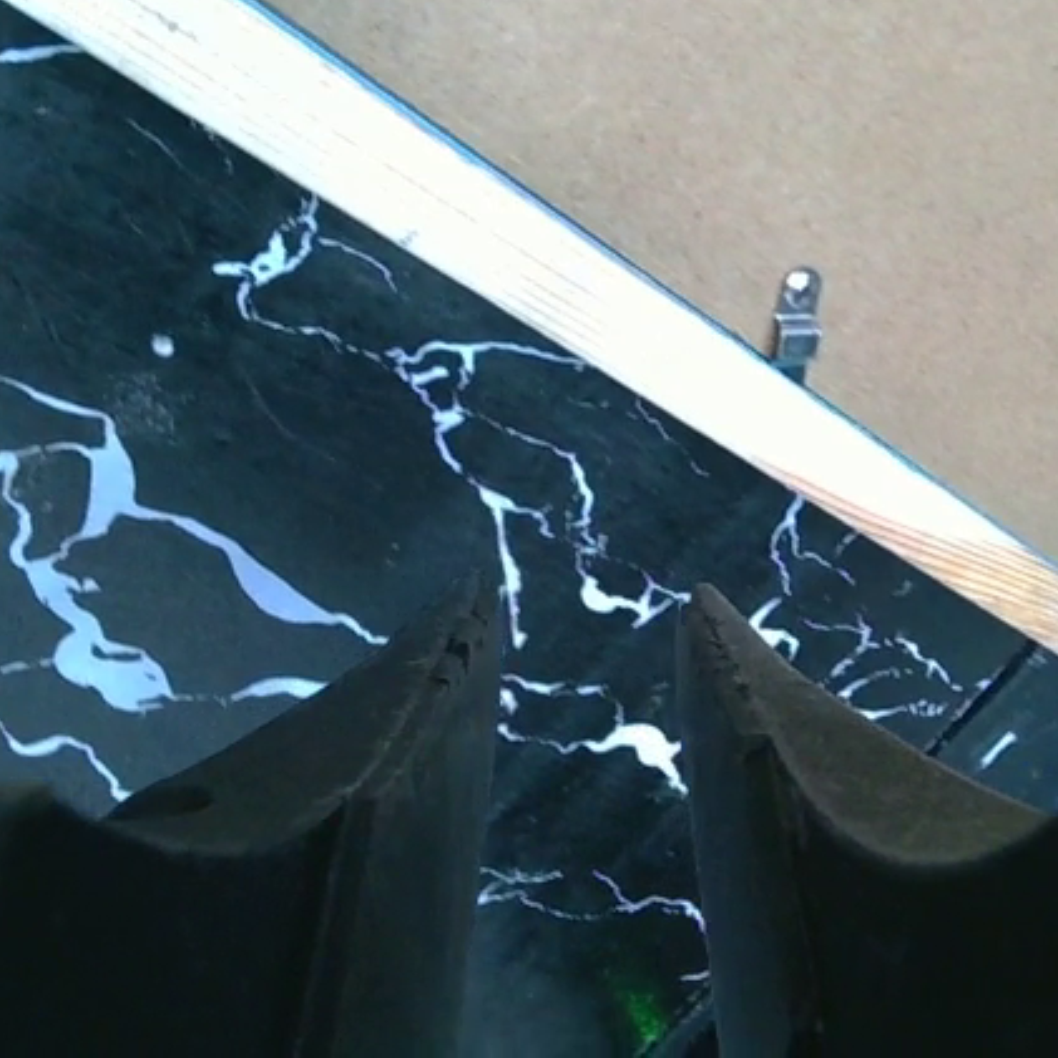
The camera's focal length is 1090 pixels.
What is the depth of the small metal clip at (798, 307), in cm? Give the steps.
Actual span ~ 1.9 cm
Edges: (792, 377), (803, 267)
Span in pixels = sqrt((803 - 792)**2 + (377 - 267)**2) = 111 px
Depth = focal length * actual span / span in pixels = 1090 * 1.9 / 111 = 18.7 cm
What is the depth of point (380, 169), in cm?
13.5
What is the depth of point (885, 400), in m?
0.198
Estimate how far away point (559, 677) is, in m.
0.214
